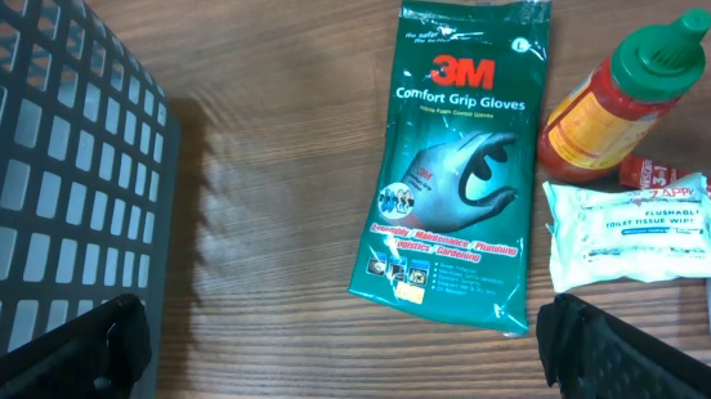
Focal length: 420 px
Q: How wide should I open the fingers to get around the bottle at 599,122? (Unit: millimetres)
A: roughly 47 millimetres
